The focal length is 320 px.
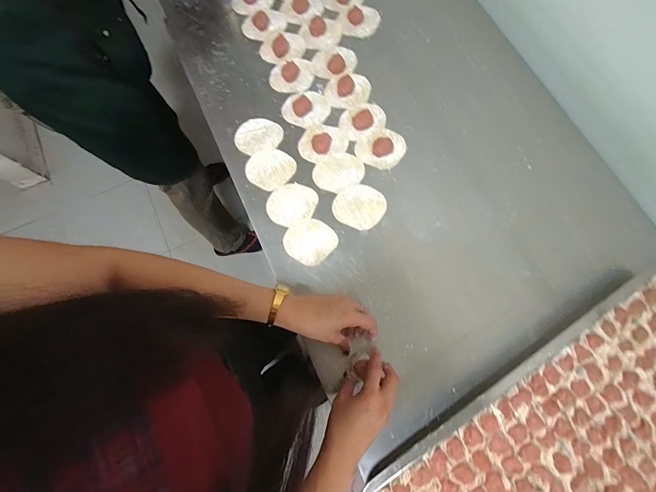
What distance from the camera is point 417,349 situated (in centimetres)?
48.8

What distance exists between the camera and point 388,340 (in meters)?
0.49

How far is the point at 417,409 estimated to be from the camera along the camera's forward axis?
46.8 centimetres

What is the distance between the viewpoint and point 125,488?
150mm

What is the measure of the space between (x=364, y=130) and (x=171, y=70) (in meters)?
1.01

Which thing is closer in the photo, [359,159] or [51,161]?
[359,159]

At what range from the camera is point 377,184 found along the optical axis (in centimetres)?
55.8

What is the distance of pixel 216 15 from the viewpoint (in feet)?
2.19

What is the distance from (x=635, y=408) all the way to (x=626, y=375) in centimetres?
4.2

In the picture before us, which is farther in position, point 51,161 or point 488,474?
point 51,161

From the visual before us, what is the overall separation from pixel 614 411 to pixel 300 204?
21.30 inches

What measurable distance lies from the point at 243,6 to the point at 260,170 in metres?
0.38

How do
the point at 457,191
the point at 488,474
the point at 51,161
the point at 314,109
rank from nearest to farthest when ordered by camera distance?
1. the point at 488,474
2. the point at 457,191
3. the point at 314,109
4. the point at 51,161

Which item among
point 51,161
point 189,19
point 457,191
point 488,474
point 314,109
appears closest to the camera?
point 488,474

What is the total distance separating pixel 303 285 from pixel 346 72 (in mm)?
418

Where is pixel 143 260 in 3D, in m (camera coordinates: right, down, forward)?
(-0.197, 0.015, 0.338)

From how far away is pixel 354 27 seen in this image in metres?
0.64

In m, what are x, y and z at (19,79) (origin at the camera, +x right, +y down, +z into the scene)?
(-0.563, -0.304, 0.578)

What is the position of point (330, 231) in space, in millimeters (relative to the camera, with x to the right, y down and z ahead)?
(4, -25, 539)

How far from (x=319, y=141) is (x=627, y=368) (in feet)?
1.89

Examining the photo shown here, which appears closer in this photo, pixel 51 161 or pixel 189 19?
pixel 189 19

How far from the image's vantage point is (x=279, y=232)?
21.25 inches

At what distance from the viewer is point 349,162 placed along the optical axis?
1.874ft
